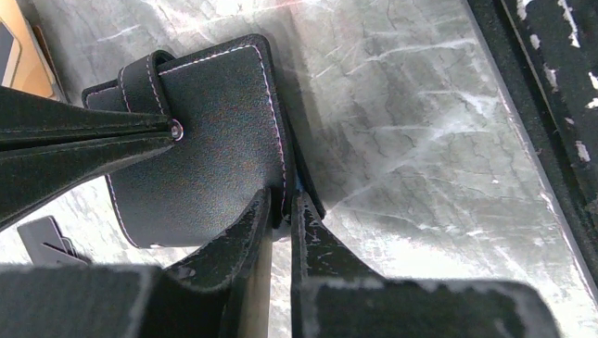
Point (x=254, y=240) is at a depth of 3.7 inches.
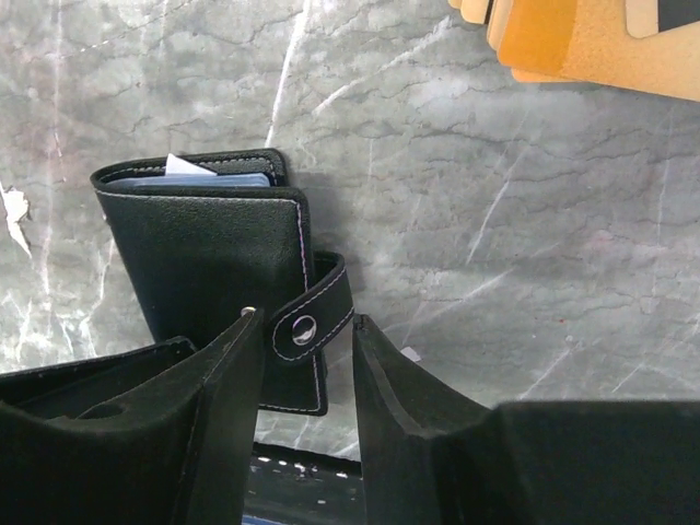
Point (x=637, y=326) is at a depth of 6.5 inches.
